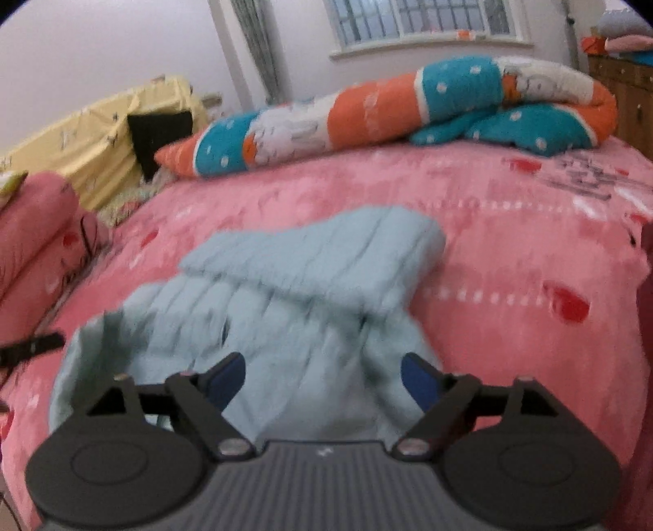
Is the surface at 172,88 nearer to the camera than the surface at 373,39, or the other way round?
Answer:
the surface at 172,88
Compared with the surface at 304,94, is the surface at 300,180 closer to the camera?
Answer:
yes
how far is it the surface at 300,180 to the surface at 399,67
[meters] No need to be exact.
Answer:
1.8 m
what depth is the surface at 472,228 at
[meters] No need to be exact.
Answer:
0.4 m
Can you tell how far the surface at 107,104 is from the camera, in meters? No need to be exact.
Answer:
1.0 m
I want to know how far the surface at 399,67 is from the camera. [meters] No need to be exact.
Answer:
1.7 m
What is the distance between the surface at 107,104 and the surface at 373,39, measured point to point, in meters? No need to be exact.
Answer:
1.9 m
